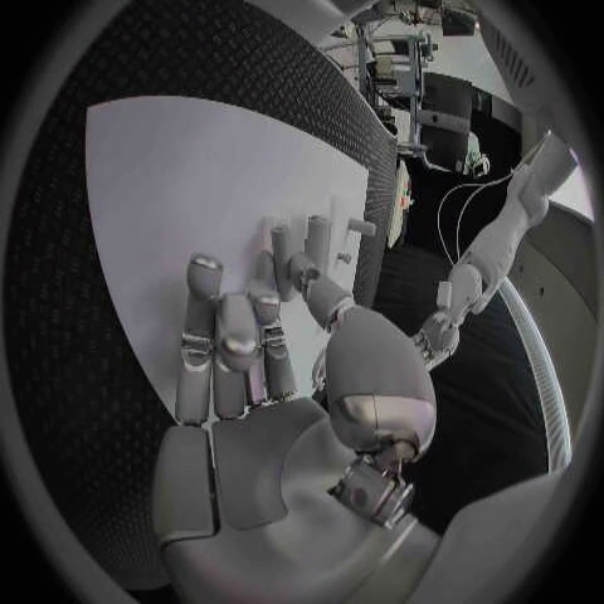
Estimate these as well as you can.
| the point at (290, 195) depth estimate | 5.4in |
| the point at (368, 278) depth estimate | 19.9in |
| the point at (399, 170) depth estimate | 39.2in |
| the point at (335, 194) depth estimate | 7.6in |
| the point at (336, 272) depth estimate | 9.9in |
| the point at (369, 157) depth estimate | 10.8in |
